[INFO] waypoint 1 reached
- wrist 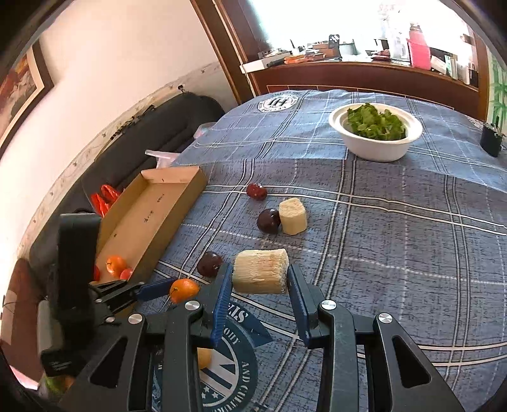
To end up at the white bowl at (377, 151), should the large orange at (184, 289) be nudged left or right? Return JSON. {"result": "right"}
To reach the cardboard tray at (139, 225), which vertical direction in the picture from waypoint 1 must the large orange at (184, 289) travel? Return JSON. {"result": "up"}
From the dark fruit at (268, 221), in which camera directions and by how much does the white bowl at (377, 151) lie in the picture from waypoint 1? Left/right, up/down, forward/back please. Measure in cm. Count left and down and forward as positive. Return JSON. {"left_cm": -14.6, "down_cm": -9.2, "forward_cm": -0.2}
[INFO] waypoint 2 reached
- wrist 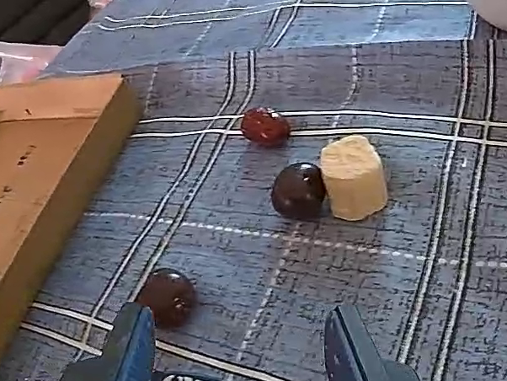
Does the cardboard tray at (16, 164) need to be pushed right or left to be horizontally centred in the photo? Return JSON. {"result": "right"}
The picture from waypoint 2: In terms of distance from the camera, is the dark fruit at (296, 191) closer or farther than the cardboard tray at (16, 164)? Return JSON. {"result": "closer"}
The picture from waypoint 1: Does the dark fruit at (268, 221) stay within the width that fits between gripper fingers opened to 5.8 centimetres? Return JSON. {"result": true}
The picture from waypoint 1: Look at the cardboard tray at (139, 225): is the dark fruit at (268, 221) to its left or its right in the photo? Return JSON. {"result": "right"}
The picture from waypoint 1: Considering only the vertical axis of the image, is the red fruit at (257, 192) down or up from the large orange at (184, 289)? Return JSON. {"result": "up"}
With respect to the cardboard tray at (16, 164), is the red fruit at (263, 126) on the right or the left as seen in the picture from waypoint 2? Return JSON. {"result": "right"}
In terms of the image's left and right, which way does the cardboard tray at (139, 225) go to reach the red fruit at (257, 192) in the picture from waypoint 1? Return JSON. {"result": "right"}
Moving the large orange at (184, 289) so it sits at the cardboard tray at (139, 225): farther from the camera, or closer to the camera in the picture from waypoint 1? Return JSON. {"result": "farther"}
